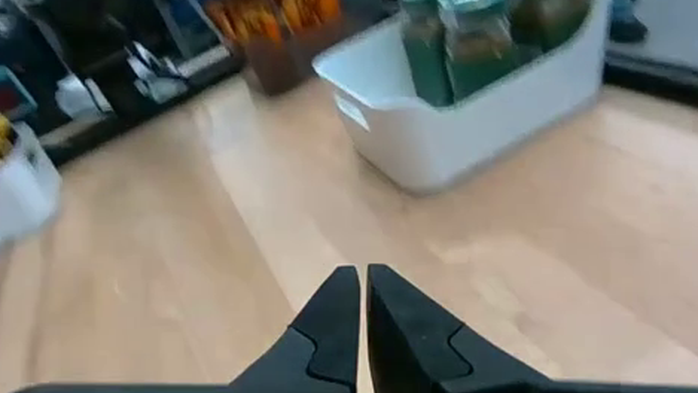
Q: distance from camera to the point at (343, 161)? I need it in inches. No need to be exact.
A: 17 in
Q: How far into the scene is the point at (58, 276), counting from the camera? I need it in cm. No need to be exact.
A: 43 cm
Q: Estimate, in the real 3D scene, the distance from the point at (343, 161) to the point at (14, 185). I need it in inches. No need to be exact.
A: 15 in
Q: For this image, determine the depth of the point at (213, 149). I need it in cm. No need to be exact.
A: 54 cm
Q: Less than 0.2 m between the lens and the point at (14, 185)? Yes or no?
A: no
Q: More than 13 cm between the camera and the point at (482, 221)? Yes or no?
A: yes
